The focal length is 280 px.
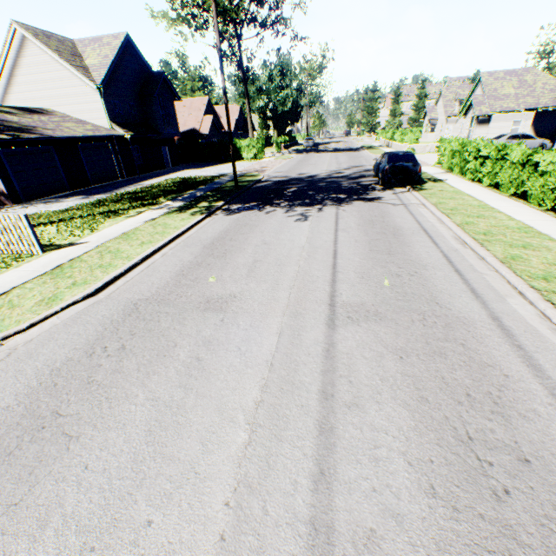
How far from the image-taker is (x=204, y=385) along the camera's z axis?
12.4 ft

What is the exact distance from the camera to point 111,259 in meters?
7.79

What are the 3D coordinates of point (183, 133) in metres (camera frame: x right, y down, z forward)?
(-12.70, -19.50, 37.47)

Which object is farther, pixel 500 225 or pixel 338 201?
pixel 338 201

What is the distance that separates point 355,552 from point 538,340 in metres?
4.04

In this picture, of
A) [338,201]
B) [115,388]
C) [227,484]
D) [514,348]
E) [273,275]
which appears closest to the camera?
[227,484]

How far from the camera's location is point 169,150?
3172 centimetres

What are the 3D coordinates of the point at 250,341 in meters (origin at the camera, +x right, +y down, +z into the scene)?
(-0.44, 1.04, 4.52)

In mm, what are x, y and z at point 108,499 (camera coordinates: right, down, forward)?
(-1614, 2102, 2643)

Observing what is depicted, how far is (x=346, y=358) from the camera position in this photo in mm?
4070

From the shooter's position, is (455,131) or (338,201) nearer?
(338,201)

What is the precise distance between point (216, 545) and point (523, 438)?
318 cm

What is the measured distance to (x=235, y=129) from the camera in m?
48.7

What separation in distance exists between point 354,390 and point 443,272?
413 cm

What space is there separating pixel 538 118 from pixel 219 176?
29.5 meters

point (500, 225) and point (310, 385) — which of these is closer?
point (310, 385)

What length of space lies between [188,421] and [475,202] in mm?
12381

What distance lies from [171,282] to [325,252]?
4029mm

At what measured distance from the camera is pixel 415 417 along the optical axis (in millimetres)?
3184

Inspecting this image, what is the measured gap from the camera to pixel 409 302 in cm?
526

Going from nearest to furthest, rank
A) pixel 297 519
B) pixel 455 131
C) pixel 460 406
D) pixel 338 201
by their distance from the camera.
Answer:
pixel 297 519
pixel 460 406
pixel 338 201
pixel 455 131

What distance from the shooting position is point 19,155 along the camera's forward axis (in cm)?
1678

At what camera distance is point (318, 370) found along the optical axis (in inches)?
153
